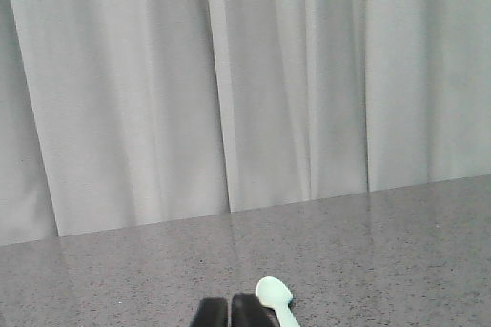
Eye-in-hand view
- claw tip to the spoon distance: 316 mm
